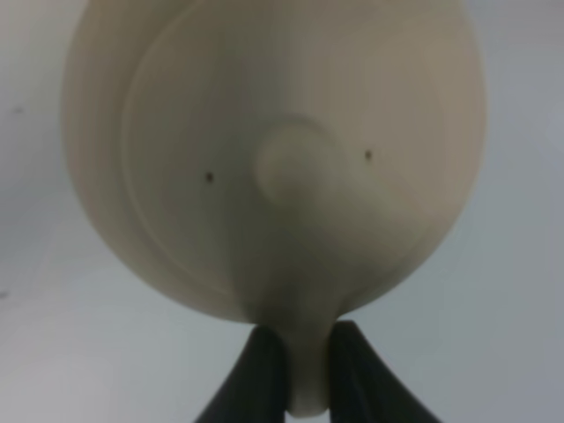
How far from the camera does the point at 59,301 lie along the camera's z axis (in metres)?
0.253

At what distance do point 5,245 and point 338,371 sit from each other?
0.169 meters

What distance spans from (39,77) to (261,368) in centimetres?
13.8

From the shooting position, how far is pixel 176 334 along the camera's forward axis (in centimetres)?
32.6

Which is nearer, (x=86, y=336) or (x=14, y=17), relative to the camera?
(x=14, y=17)

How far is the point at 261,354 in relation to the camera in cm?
10.0

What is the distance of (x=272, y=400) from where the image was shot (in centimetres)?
8.9

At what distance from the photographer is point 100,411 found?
32.0cm

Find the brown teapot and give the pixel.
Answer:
(272,159)

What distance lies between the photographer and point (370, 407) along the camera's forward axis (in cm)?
8.2

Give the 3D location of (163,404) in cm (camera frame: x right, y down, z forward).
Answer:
(-7.8, 12.4, 35.1)

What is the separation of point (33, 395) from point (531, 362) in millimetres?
276

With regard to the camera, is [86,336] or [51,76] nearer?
[51,76]

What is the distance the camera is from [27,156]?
198 millimetres

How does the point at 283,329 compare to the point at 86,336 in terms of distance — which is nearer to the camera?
the point at 283,329

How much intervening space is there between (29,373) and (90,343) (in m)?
0.031

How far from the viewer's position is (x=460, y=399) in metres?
0.329

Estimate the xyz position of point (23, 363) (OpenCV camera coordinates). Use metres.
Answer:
(-0.126, 0.073, 0.263)
